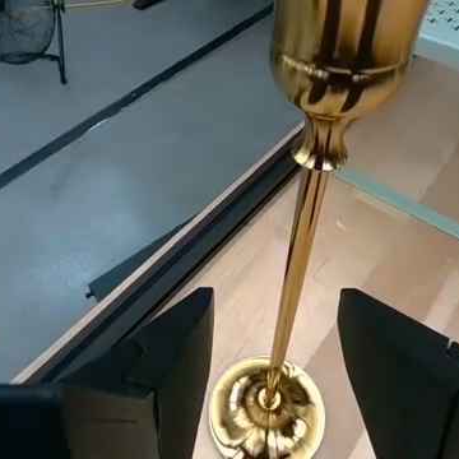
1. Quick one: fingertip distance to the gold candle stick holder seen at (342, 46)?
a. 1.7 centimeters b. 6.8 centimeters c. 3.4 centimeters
b.
